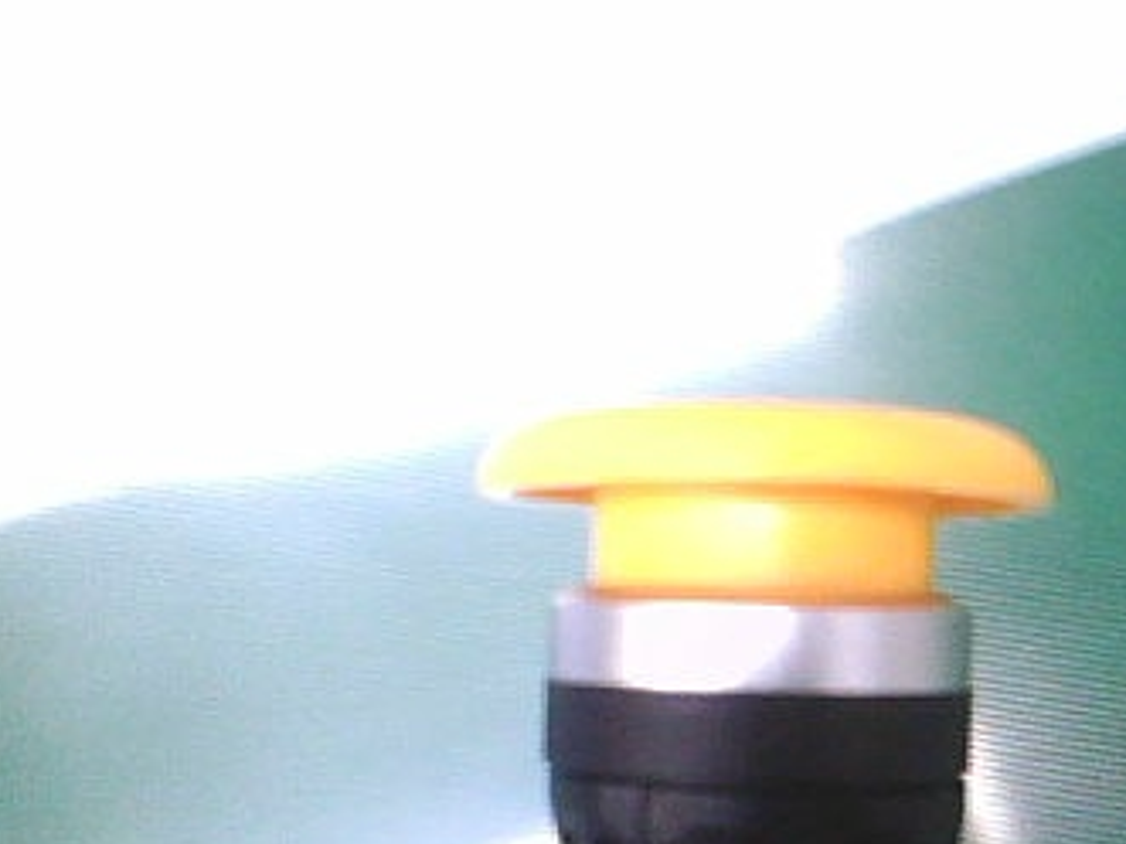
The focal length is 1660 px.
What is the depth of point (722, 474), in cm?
10.7
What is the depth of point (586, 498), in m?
0.119
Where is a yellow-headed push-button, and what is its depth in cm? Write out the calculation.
Position in the image: (760, 498)
Opposite edges: (765, 403), (765, 600)
Span in the image = 600 − 403 = 197 px
Real span ≈ 1.3 cm
Depth = focal length × real span / span in the image = 1660 × 1.3 / 197 = 11.0 cm
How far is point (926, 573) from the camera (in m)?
0.118
